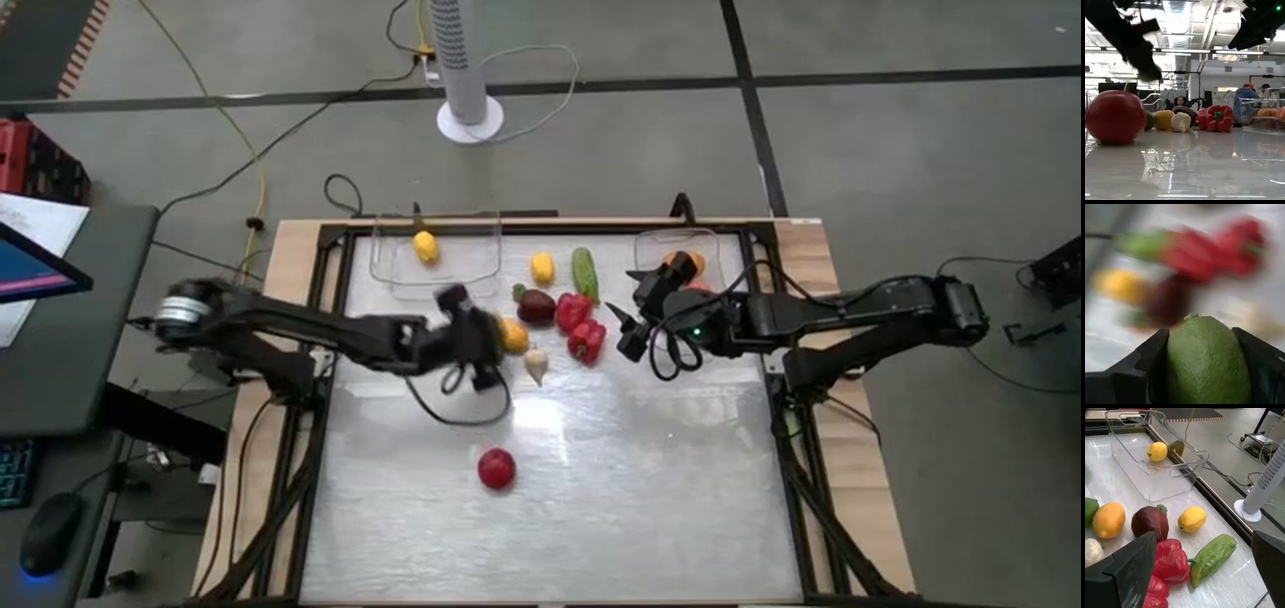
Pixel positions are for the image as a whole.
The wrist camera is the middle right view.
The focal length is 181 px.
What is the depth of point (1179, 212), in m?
0.39
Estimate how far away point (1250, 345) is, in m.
0.08
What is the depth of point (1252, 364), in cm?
7.9
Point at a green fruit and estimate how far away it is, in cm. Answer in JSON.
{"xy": [1208, 359], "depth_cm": 7.4}
